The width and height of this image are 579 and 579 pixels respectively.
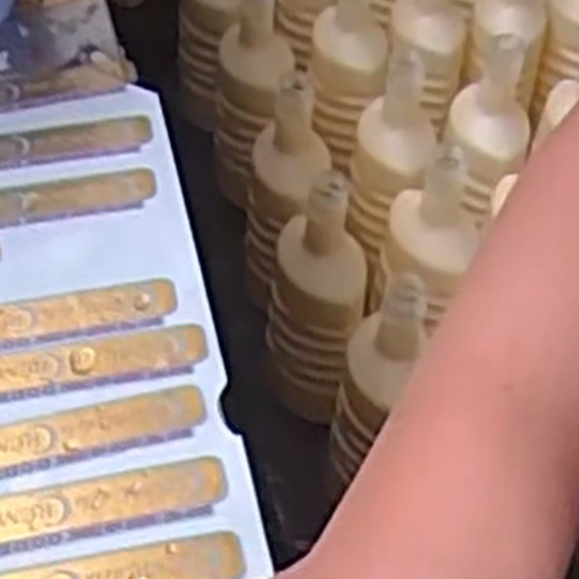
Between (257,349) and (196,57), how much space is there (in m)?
0.334

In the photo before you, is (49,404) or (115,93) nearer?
(49,404)

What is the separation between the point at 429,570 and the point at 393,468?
0.035 metres

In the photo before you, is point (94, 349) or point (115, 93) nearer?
point (94, 349)

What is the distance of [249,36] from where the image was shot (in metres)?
1.073

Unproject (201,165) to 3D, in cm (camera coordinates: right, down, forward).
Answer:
(-8.6, -12.1, 113.9)

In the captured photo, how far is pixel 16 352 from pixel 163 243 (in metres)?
0.077

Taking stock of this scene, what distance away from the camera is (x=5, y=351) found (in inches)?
17.76

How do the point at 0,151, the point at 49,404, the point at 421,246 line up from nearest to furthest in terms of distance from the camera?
the point at 49,404 → the point at 0,151 → the point at 421,246

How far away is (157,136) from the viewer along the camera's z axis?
1.711 ft

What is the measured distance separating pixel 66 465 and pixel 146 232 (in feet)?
0.372

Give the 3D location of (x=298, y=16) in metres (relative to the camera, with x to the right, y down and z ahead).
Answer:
(0.009, -0.285, 1.225)

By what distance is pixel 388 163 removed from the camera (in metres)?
1.012

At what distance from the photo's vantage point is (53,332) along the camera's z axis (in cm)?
45.8

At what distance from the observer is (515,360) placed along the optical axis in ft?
0.970

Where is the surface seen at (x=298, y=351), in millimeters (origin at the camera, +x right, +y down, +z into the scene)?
(7, 51, 976)

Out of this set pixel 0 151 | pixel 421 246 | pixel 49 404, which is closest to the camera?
pixel 49 404

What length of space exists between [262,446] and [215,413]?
0.603 m

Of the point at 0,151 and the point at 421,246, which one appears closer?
the point at 0,151

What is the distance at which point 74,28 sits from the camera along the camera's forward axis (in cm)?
56.6

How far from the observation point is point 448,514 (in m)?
0.260

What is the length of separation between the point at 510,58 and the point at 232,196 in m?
0.302

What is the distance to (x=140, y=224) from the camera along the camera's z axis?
493 millimetres
